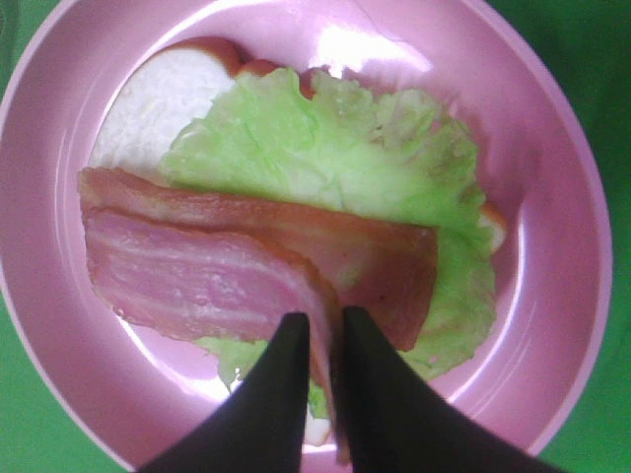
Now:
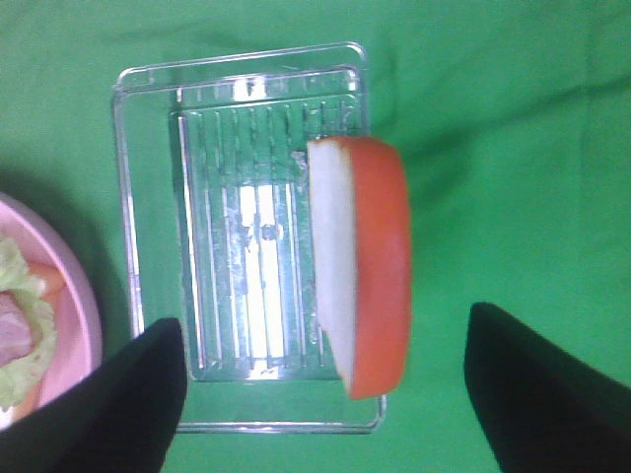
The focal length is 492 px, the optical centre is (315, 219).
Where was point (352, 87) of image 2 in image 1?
out of view
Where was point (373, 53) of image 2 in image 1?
out of view
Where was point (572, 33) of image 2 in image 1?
out of view
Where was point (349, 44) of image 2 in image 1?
out of view
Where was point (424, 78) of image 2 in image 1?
out of view
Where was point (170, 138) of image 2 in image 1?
out of view
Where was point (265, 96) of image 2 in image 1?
out of view
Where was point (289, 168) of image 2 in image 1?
out of view
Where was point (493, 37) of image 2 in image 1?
out of view
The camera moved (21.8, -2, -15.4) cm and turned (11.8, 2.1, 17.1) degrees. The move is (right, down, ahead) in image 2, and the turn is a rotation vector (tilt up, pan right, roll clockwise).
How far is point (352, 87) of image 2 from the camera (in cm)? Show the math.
In image 1: out of view, so can't triangulate
Depth by eye ~ 29.0 cm
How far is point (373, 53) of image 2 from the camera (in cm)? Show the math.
In image 1: out of view, so can't triangulate
Depth by eye ~ 28.7 cm
